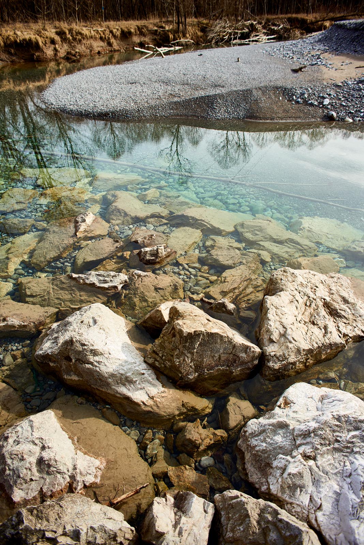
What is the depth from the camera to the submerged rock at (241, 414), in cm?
242.0
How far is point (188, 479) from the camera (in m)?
2.064
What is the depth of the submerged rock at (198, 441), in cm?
225.6
